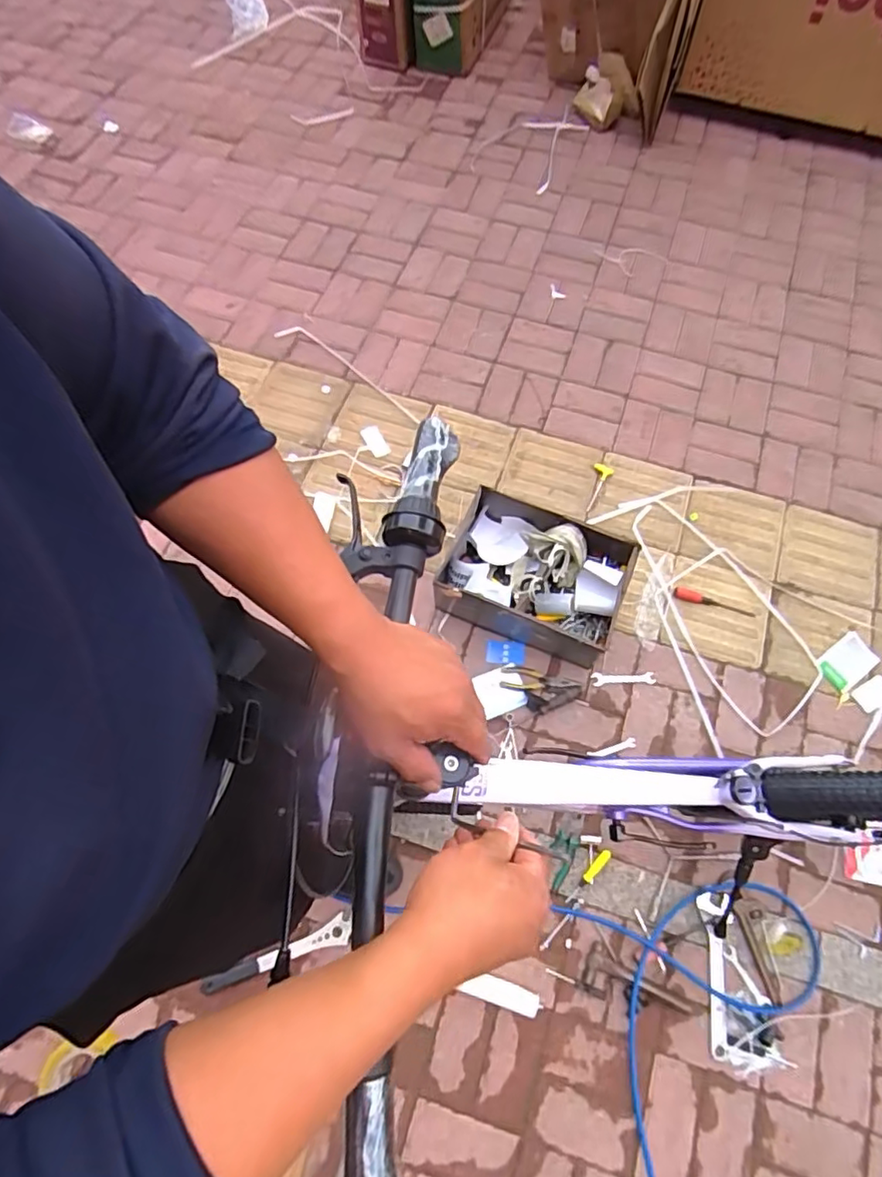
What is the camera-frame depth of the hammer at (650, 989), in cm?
115.0
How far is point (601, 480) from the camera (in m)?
1.574
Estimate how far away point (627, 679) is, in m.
1.389
